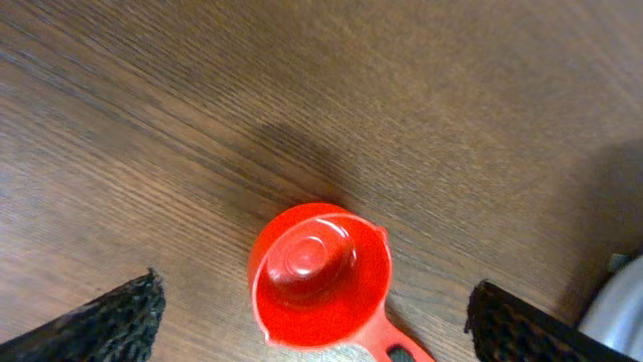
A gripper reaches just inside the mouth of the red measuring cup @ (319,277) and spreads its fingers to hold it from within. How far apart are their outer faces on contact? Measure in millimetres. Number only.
54
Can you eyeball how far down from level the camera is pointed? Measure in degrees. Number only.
75
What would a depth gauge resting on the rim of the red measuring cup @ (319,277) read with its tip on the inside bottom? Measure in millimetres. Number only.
25
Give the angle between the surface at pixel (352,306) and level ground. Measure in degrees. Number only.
59
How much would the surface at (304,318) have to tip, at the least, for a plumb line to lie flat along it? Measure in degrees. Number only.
23
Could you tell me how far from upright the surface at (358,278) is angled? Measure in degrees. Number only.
26
